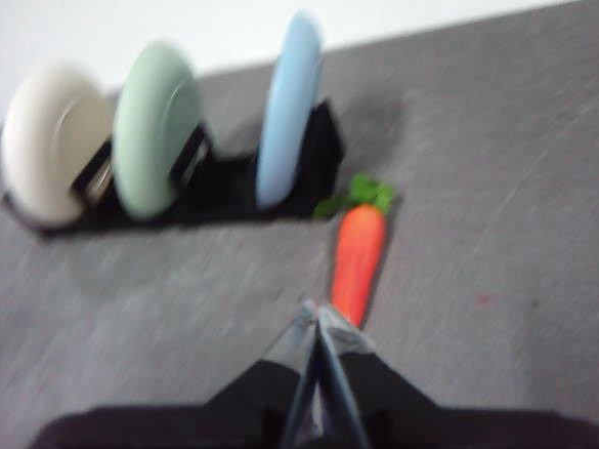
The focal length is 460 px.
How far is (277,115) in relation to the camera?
384mm

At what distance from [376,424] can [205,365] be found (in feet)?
1.202

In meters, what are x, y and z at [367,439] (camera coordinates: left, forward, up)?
(-0.010, 0.071, -0.033)

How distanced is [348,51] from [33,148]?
47.5cm

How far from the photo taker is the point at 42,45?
2.866 feet

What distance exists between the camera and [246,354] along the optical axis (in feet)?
1.320

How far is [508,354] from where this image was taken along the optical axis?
1.086 feet

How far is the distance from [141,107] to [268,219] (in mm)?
176

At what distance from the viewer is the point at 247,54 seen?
0.802 metres

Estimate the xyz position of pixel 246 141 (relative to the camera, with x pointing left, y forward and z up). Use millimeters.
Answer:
(73, 643, 114)

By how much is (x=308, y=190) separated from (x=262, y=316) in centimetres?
13.6

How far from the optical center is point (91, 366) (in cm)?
44.5

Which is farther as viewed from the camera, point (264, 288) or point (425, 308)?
point (264, 288)

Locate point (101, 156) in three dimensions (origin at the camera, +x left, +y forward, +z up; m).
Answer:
(0.242, 0.580, 0.084)

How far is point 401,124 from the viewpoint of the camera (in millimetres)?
564

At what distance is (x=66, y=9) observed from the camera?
810mm

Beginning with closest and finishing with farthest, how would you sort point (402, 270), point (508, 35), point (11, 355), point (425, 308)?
point (425, 308) → point (402, 270) → point (11, 355) → point (508, 35)

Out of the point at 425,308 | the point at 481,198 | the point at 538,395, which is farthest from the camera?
the point at 481,198

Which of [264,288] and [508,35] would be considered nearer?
[264,288]

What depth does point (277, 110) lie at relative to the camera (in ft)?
1.257

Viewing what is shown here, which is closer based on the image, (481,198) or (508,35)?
(481,198)

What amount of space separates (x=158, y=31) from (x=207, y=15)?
100 millimetres

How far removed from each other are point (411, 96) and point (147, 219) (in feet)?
1.197
